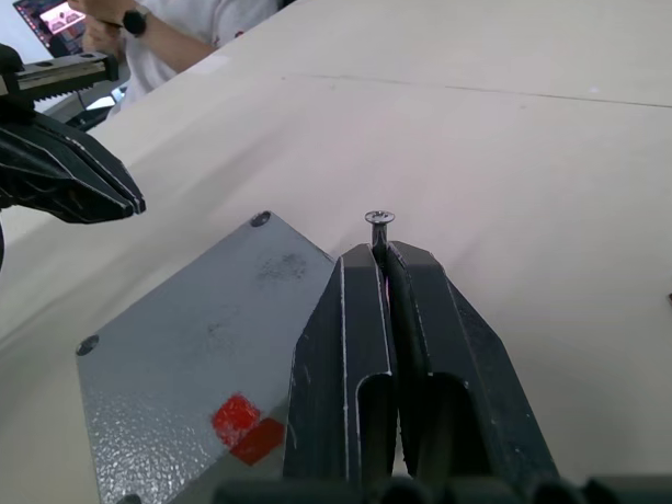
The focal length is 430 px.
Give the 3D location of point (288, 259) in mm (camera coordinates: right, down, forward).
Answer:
(-14, 2, 132)

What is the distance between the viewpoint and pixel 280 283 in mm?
126

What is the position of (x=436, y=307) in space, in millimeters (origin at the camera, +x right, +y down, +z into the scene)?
(16, 9, 69)

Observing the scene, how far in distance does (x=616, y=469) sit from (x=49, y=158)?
20.9 centimetres

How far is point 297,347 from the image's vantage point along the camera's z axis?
0.223 ft

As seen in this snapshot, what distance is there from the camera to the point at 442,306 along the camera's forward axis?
0.229ft

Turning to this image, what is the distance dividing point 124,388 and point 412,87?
0.958 feet

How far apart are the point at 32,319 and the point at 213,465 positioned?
0.883 ft

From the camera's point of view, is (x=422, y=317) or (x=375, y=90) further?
(x=375, y=90)

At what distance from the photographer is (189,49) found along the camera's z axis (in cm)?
83.9

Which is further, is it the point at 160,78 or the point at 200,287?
the point at 160,78

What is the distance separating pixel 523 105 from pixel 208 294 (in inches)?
8.79

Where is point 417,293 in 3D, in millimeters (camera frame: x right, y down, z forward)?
(14, 7, 72)

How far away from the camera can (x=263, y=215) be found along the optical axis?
0.497 feet

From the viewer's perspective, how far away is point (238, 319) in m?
0.121

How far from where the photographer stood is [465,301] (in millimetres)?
72

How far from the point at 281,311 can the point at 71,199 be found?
10.3cm

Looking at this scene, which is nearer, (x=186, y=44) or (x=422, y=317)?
(x=422, y=317)

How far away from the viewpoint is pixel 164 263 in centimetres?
27.3

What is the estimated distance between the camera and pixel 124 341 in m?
0.130

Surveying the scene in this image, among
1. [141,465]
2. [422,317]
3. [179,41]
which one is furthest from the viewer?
[179,41]

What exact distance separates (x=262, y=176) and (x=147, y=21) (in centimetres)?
68.6

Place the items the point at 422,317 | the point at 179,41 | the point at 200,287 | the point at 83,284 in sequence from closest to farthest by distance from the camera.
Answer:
the point at 422,317 < the point at 200,287 < the point at 83,284 < the point at 179,41
